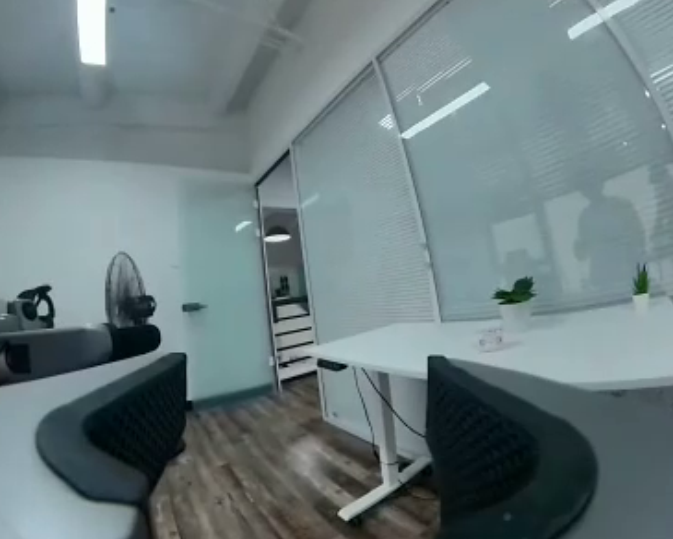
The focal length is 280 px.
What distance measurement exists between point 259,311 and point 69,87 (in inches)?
120.60

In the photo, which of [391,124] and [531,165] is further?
[391,124]

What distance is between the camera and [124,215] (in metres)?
2.071

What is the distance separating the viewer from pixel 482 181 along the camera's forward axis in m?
1.087

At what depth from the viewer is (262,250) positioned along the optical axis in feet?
9.392

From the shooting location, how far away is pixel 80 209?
1.828 m

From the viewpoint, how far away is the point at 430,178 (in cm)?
127.8

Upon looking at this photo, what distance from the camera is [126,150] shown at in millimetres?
2116

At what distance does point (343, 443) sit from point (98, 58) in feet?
10.126

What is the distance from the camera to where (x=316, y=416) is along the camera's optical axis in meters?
2.160

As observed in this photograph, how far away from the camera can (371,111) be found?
151.5 centimetres

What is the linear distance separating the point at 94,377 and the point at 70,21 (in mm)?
2996

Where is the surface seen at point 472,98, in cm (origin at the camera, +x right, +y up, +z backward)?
(62.0, 71.9, -103.7)

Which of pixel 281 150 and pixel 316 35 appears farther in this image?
pixel 281 150

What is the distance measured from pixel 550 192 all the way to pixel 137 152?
3166mm

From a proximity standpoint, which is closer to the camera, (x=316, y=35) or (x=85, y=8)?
(x=85, y=8)

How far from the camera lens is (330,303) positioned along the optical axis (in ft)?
6.438

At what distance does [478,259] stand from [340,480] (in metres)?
1.274

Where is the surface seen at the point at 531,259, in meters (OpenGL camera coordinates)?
(0.743, 0.018, -0.975)

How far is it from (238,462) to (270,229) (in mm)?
2183

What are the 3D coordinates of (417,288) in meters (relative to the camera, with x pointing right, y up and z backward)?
(0.403, -0.100, -1.395)
